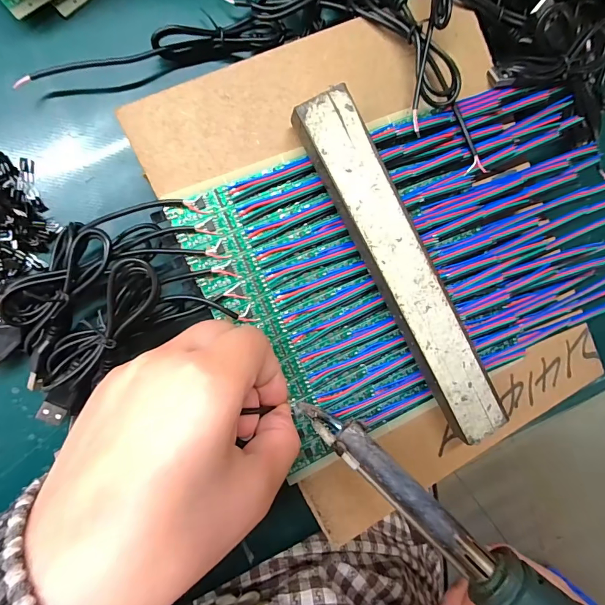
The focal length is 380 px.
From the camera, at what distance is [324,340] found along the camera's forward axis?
8.20 inches

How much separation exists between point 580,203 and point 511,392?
0.402ft

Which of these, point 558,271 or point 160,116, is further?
point 558,271

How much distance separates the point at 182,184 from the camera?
18.9cm

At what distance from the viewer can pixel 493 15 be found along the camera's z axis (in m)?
0.225

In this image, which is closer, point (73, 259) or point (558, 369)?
point (73, 259)

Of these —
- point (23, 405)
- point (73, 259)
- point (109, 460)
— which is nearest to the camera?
point (109, 460)

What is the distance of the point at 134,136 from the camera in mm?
184

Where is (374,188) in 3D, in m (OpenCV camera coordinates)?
(0.035, -0.056, 0.186)

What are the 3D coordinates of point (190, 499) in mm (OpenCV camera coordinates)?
(-35, 62, 119)

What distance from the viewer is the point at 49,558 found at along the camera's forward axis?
0.352ft

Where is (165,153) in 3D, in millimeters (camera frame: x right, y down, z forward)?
(-68, -74, 188)

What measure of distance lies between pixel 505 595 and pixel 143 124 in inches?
10.25

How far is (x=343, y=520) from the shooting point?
0.707 feet

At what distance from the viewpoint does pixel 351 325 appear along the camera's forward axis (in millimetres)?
211

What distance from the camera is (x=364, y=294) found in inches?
8.33

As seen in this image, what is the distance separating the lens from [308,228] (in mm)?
203

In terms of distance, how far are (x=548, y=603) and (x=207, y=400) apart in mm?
159

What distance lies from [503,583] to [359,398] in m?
0.098

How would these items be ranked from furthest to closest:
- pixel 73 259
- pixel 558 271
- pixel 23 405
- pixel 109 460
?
pixel 558 271, pixel 23 405, pixel 73 259, pixel 109 460

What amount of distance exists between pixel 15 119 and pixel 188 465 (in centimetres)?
20.6

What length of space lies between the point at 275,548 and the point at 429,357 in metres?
0.178

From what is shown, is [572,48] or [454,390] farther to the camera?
[572,48]
